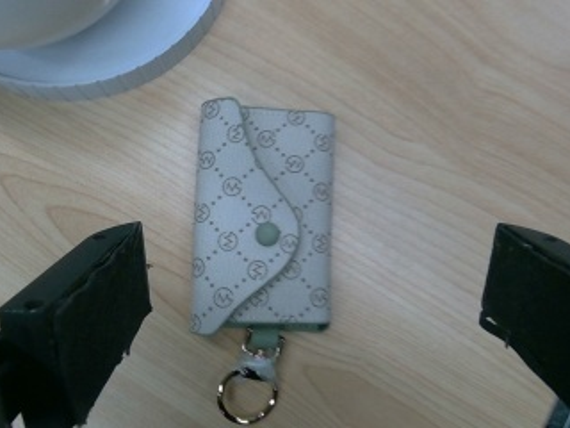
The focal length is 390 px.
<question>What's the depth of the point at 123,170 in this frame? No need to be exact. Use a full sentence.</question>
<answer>The estimated depth of the point at 123,170 from the camera is 20 cm.</answer>
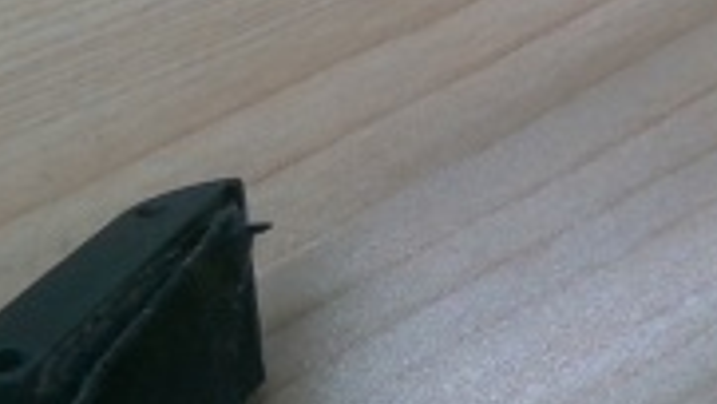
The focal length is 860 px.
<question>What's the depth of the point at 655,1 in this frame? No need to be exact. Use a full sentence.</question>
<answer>The estimated depth of the point at 655,1 from the camera is 12 cm.</answer>
